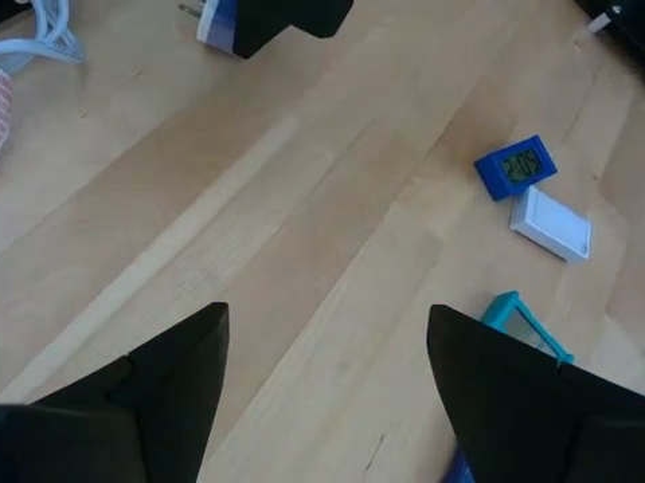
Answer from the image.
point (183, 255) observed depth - 23 centimeters
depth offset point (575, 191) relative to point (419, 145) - 6 centimeters
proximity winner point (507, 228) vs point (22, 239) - Point (22, 239)
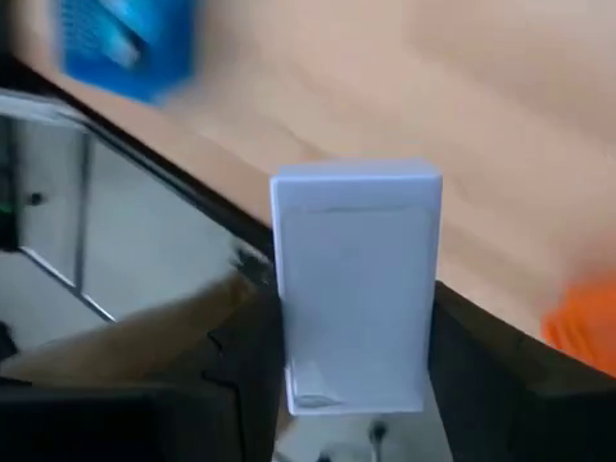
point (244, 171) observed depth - 39 centimeters
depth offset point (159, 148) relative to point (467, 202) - 14 centimeters
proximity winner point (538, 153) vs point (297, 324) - Point (297, 324)
